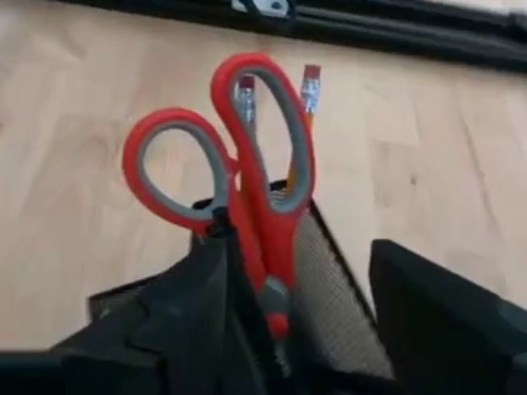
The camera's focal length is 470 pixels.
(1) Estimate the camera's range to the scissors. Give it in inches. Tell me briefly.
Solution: It's 7.3 in away.
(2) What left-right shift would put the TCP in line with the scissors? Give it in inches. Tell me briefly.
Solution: About 0.2 in left, I think.
